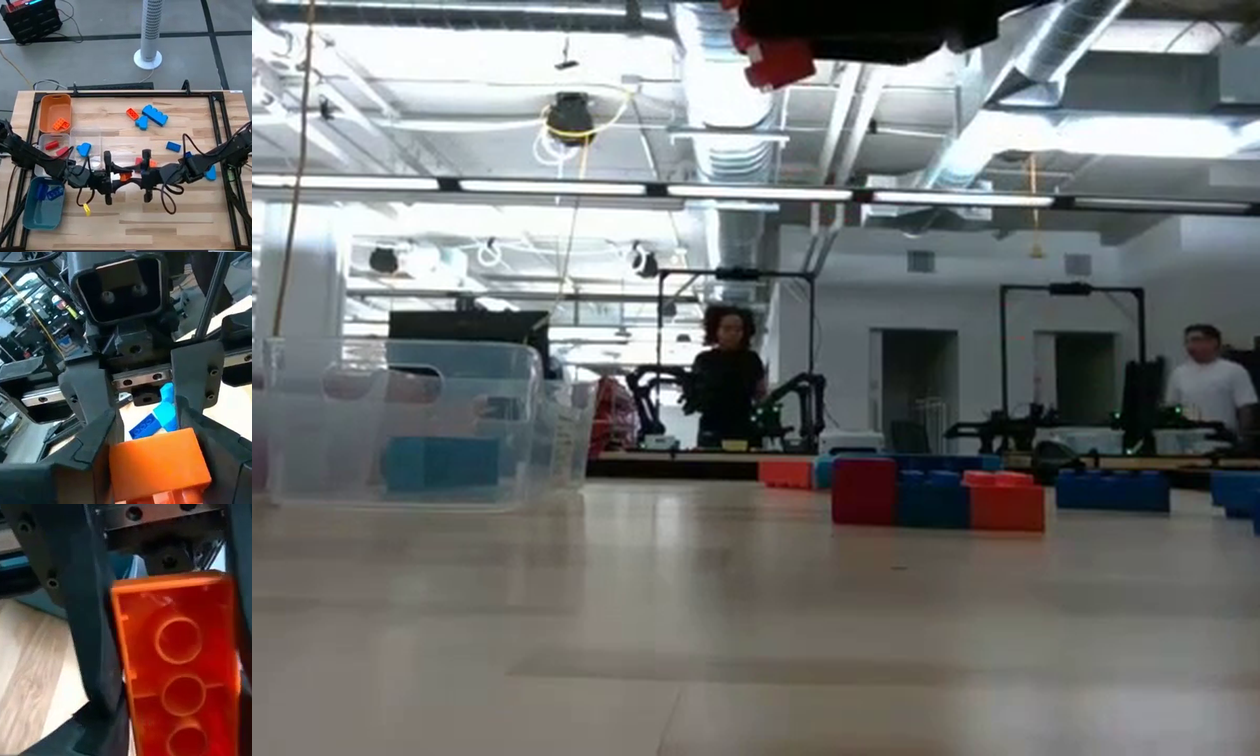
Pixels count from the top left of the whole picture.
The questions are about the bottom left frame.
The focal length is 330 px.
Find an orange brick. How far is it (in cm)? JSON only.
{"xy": [178, 688], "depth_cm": 9.1}
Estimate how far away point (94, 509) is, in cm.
11.5
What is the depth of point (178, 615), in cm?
8.6
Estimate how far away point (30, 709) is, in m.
0.319
